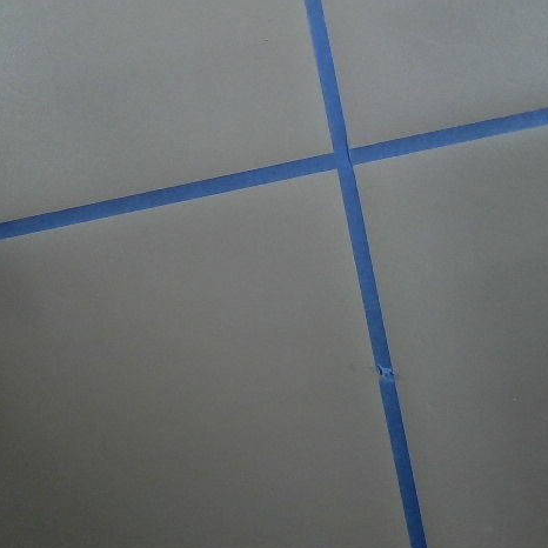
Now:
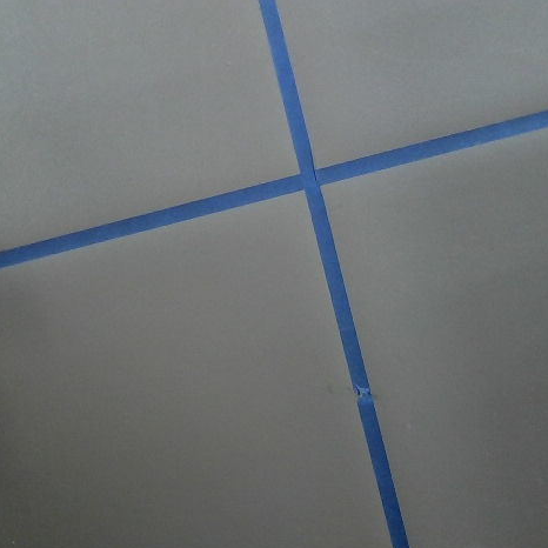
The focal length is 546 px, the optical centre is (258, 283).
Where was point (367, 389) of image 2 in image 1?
[389, 369]
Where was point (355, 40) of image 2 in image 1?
[395, 21]
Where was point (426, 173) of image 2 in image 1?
[458, 157]
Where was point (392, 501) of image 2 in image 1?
[408, 482]
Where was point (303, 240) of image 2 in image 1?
[333, 219]
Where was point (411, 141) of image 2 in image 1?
[445, 125]
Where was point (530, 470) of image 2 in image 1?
[546, 457]
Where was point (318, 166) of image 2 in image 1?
[352, 146]
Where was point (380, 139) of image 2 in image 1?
[414, 121]
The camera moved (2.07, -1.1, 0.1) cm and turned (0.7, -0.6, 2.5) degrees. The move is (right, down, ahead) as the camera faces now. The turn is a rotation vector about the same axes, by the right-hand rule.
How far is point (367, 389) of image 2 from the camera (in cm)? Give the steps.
Match in image 1: (389, 369)
Lens distortion: small
Without the rotation = (389, 369) rotated by (-0.7, 0.6, -2.5) degrees = (399, 370)
Disparity in x = 399 − 367 = 32 px
Pixels from centre = 399 − 258 = 141 px
Depth = (focal length × move right − pixels from centre × move ahead) / disparity = (546 × 2.07 − 141 × 0.1) / 32 = (1130.22 − 14.1) / 32 = 1116.12 / 32 = 34.9 cm
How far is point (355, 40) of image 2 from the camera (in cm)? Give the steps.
Match in image 1: (395, 21)
Lens distortion: small
Without the rotation = (395, 21) rotated by (-0.7, 0.6, -2.5) degrees = (389, 23)
Disparity in x = 389 − 355 = 34 px
Pixels from centre = 389 − 258 = 131 px
Depth = (focal length × move right − pixels from centre × move ahead) / disparity = (546 × 2.07 − 131 × 0.1) / 34 = (1130.22 − 13.1) / 34 = 1117.12 / 34 = 32.9 cm
